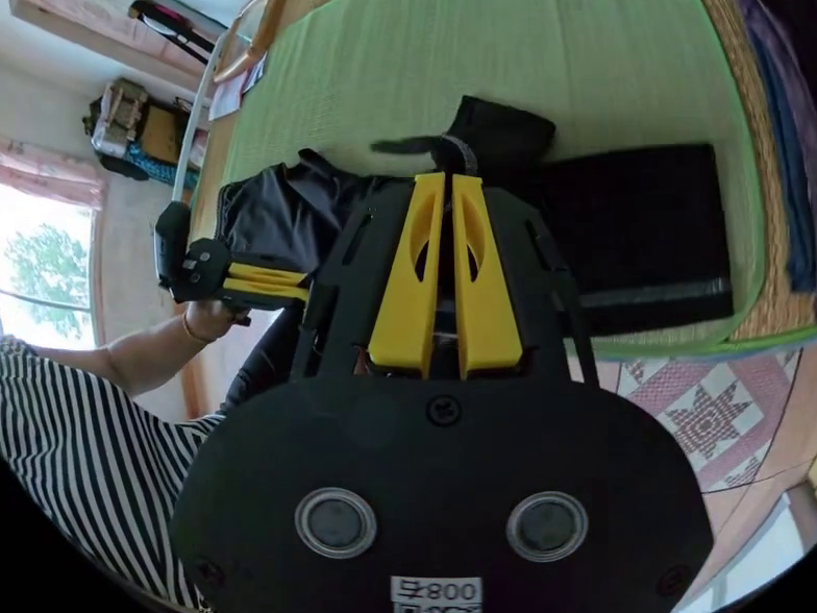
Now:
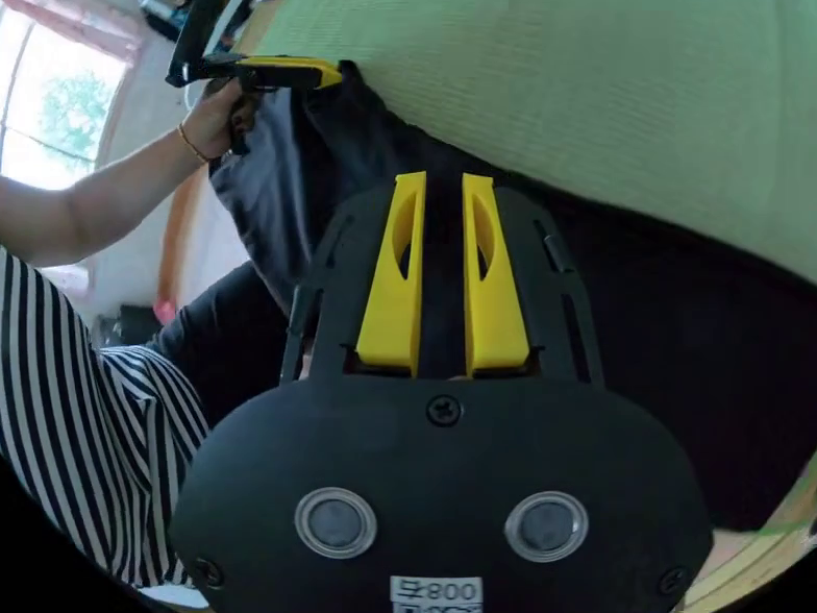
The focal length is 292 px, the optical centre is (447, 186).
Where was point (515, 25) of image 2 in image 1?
[404, 89]
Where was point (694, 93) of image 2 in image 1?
[510, 85]
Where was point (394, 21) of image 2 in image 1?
[330, 110]
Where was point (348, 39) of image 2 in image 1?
[301, 132]
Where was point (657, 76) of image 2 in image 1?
[487, 86]
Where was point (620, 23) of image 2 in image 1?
[461, 63]
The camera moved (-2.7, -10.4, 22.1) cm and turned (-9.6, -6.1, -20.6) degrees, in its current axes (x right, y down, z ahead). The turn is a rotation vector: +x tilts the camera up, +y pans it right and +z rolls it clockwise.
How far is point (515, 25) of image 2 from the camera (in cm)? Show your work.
In image 1: (404, 89)
Lens distortion: too large to triangulate
Depth by eye ≈ 36.7 cm
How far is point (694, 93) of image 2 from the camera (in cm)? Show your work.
In image 1: (510, 85)
Lens distortion: too large to triangulate
Depth by eye ≈ 24.0 cm
